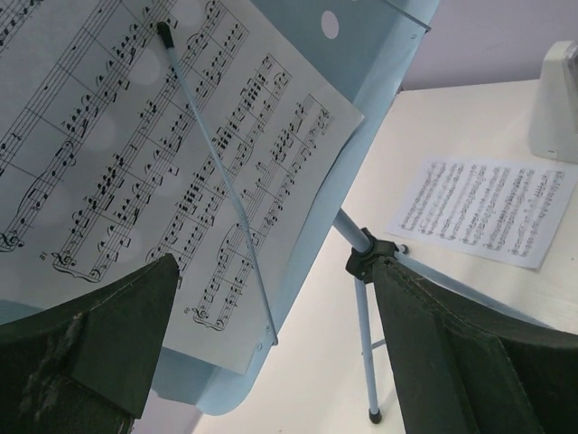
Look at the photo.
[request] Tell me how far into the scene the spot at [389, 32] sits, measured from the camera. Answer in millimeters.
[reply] About 322 millimeters.
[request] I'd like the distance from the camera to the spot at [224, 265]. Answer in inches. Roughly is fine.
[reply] It's about 9 inches away.
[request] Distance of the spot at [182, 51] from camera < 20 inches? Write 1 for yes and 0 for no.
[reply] 1
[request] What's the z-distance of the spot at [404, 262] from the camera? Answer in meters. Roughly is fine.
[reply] Estimated at 0.40 meters.
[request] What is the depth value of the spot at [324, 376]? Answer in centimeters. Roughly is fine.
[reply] 67 centimeters, roughly.
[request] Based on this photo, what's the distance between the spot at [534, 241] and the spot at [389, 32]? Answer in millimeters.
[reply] 451 millimeters
